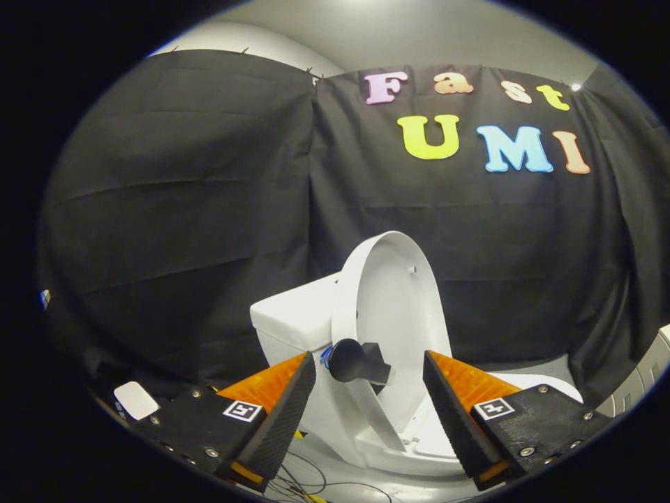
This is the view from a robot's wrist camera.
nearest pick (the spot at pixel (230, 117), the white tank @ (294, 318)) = white tank @ (294, 318)
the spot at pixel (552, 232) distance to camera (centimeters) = 70
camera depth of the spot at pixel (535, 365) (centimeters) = 65
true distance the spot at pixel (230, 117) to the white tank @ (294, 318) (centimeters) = 105
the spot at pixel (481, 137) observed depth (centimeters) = 84
